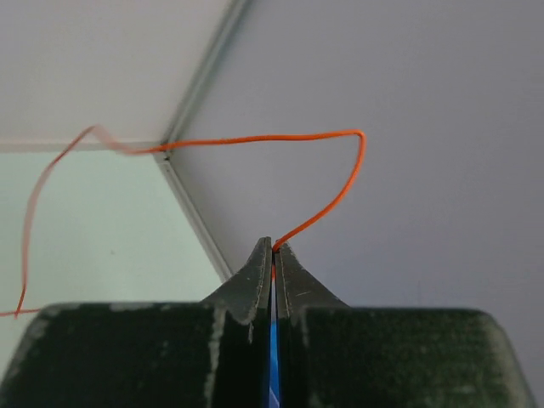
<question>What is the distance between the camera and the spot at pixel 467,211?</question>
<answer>17.1 inches.</answer>
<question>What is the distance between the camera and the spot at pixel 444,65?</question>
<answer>16.8 inches.</answer>
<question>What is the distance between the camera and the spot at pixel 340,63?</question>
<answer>20.5 inches.</answer>
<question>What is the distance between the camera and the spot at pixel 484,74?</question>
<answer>15.7 inches.</answer>
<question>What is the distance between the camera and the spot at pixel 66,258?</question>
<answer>20.8 inches.</answer>
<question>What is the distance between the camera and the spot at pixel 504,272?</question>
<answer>16.4 inches.</answer>
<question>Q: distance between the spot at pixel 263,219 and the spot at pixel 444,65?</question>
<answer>16.2 inches.</answer>
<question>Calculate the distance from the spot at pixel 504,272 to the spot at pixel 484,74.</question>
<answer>9.8 inches.</answer>
